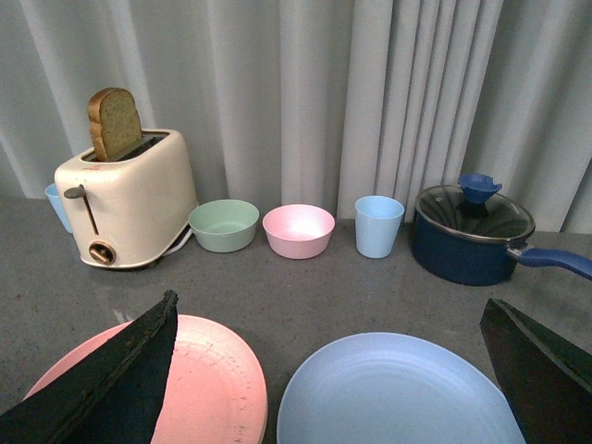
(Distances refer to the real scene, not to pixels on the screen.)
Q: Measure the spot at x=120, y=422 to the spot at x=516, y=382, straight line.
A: about 0.088 metres
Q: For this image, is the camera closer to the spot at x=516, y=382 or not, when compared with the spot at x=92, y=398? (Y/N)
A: N
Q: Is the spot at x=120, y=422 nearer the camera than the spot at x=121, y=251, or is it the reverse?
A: the spot at x=120, y=422
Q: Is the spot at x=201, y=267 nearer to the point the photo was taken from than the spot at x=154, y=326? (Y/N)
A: N
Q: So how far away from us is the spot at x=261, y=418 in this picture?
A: about 0.324 metres
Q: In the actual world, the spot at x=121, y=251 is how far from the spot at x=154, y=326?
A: about 0.478 metres
